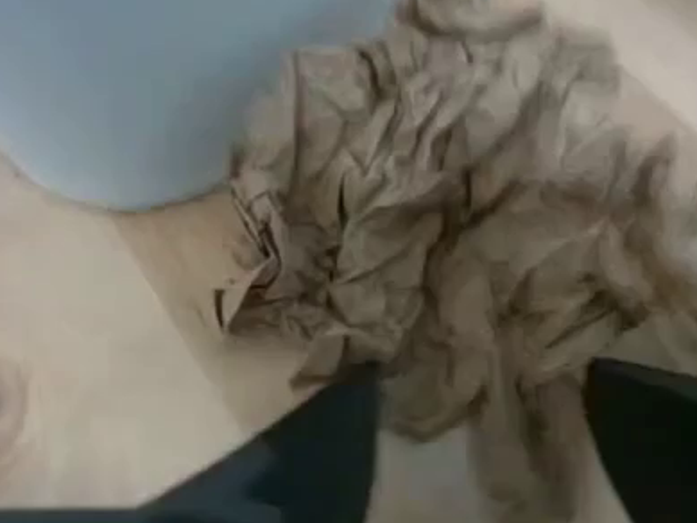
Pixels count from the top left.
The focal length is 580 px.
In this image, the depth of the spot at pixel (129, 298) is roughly 131 millimetres.
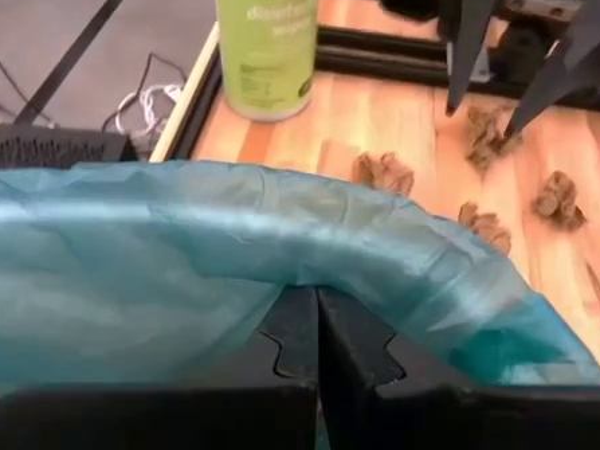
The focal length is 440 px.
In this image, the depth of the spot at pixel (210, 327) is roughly 114 millimetres.
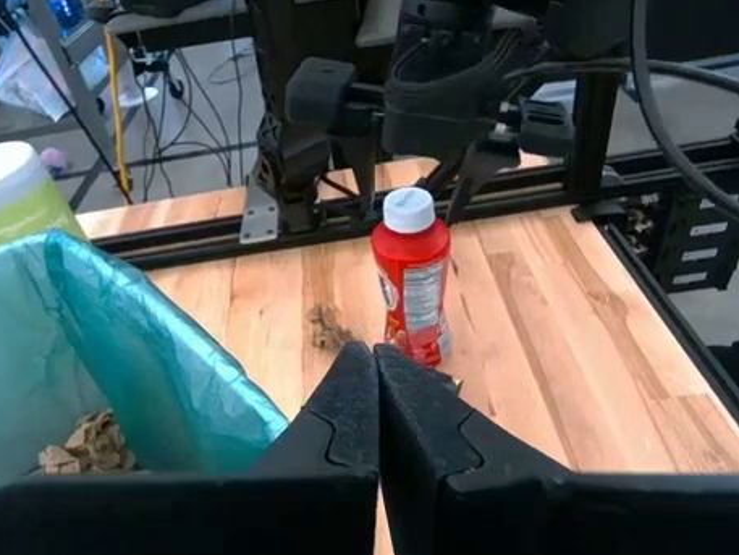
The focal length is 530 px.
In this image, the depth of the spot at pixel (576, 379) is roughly 496 millimetres.
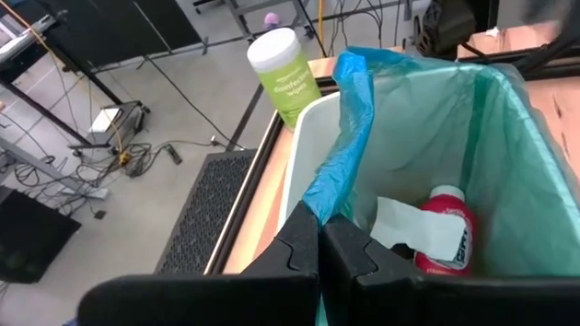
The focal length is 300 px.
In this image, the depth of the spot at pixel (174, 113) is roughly 2742 millimetres.
